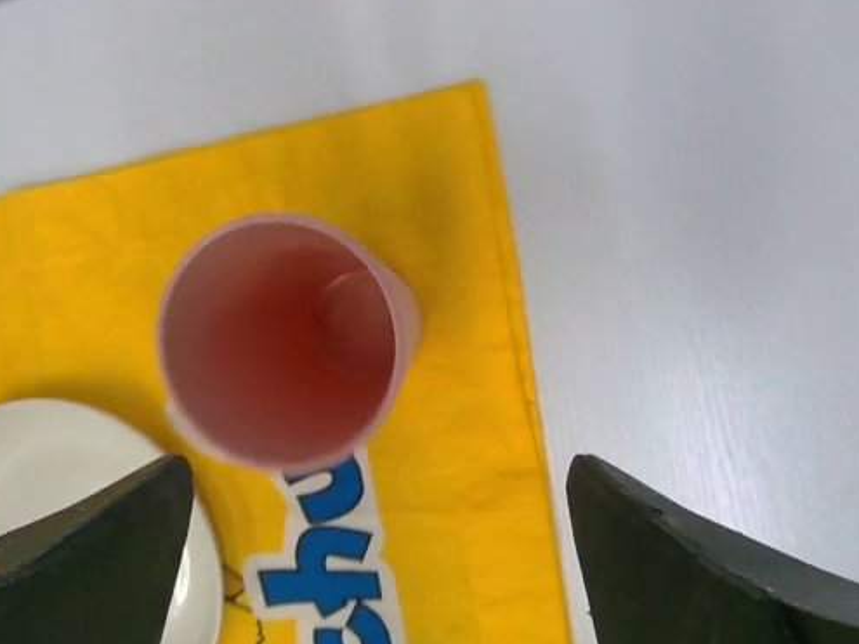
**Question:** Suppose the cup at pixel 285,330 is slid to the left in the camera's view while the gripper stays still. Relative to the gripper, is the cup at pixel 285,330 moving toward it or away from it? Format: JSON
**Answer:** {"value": "away from it"}

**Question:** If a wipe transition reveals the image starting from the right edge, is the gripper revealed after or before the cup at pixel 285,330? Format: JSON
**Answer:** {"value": "before"}

